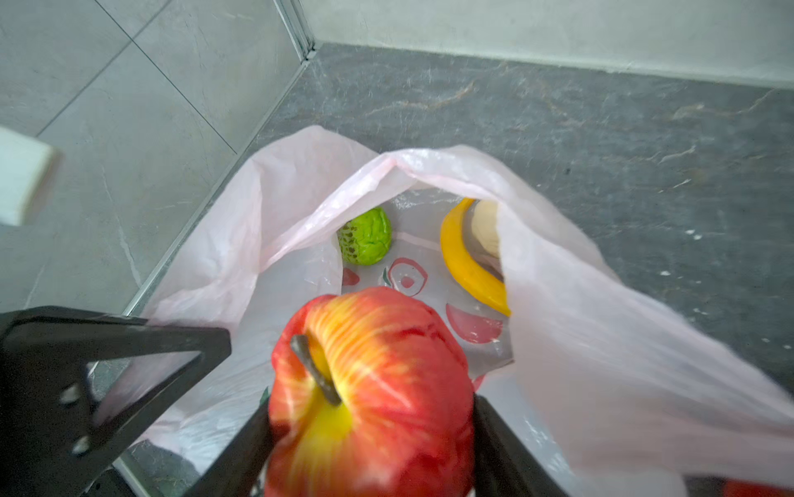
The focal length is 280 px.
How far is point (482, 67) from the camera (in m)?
0.45
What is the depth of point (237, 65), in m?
0.54
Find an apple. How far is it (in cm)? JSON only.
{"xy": [369, 365], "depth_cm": 6.9}
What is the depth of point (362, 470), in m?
0.06
